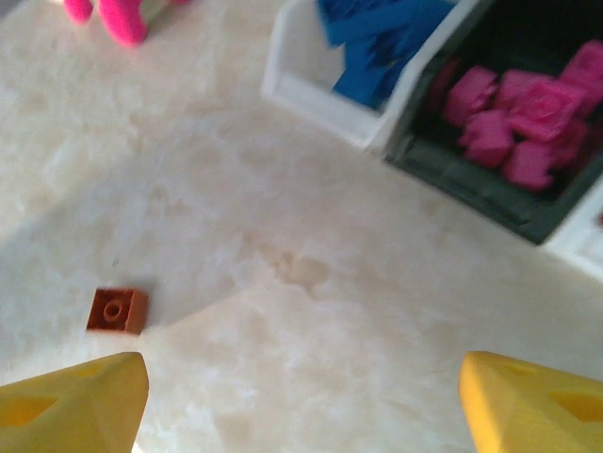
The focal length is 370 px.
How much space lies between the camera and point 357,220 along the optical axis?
28.9 cm

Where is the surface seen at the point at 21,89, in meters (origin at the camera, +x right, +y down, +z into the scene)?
(-0.310, -0.156, 0.405)

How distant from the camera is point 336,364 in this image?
0.819ft

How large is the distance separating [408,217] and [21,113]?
0.410m

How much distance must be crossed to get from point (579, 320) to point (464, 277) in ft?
0.246

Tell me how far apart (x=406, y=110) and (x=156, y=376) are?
254mm

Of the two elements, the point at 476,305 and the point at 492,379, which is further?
the point at 476,305

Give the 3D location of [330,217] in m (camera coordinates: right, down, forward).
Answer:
(0.022, -0.010, 0.293)

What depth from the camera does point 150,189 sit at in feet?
1.074

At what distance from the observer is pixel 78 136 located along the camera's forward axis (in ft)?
1.198

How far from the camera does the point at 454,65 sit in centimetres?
25.5

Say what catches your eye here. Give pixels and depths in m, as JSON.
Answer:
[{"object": "pink-white-green plush toy", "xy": [114, 14], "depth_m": 0.373}]

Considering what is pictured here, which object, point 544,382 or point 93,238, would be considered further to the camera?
point 93,238

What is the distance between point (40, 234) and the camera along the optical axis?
324 millimetres

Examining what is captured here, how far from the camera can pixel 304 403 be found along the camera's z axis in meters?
0.243

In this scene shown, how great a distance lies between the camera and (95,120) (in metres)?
0.370

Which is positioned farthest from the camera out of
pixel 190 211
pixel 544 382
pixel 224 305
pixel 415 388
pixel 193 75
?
pixel 193 75

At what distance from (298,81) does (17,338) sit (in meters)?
0.300
